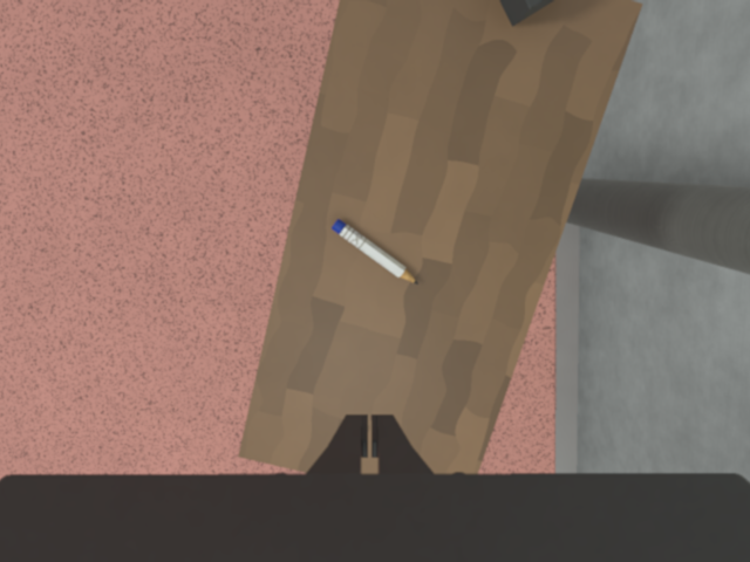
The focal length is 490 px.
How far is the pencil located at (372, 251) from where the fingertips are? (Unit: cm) 28.9
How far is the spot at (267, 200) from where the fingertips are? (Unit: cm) 31.6
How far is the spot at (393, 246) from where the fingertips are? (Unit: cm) 30.0
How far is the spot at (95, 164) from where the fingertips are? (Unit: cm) 38.9
